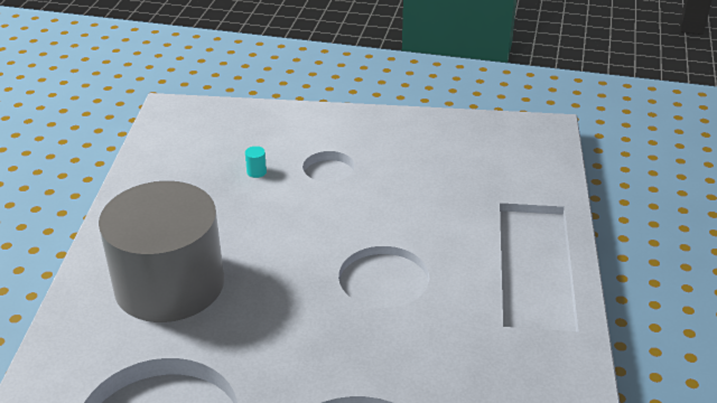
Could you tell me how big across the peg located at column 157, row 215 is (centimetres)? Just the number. 3.4
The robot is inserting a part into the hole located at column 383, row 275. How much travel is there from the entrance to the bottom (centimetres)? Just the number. 0.4
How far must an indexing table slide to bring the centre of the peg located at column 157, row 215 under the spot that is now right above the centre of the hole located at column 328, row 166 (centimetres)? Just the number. 7.8
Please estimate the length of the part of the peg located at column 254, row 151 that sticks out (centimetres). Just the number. 0.9
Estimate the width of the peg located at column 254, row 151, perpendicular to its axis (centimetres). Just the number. 0.7
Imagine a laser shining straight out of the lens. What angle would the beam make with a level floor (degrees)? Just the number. 38
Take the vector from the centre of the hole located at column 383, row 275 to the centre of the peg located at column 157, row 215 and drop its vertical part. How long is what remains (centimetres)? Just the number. 6.7
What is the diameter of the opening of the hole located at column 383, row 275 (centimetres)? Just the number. 2.9
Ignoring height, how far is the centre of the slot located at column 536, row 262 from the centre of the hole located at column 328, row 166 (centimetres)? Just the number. 8.6
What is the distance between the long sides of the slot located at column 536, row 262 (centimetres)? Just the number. 2.2
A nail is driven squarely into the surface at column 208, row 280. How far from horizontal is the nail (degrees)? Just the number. 0
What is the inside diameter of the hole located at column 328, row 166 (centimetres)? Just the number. 1.9
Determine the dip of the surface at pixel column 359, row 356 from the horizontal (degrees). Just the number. 0
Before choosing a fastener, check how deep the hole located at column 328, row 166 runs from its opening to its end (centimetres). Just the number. 0.4
